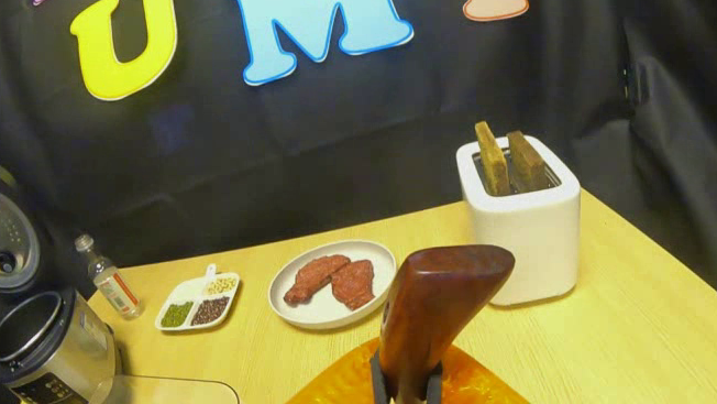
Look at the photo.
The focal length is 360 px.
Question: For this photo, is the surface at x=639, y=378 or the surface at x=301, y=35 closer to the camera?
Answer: The surface at x=639, y=378.

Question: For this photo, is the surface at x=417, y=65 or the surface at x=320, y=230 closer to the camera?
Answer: The surface at x=417, y=65.

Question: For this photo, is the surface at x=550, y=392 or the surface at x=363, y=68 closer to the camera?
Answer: The surface at x=550, y=392.

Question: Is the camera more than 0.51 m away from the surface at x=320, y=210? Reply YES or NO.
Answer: YES.

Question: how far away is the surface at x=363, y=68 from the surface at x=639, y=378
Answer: 0.756 m.

